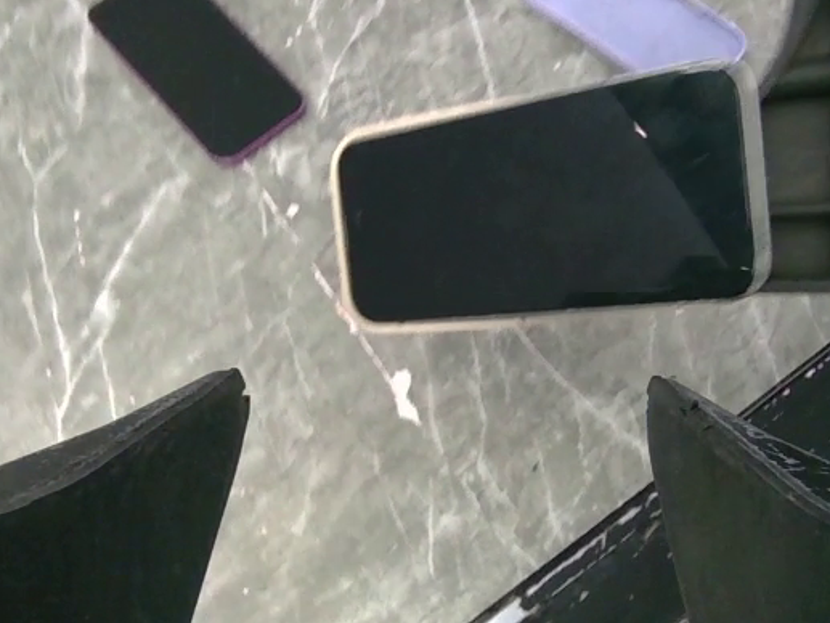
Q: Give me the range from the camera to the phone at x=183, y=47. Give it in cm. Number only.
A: 44.1
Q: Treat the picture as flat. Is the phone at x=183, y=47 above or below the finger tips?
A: above
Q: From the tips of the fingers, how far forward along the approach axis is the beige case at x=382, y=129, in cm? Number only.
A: 13.0
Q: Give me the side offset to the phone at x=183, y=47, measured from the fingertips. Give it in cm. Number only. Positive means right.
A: -18.3
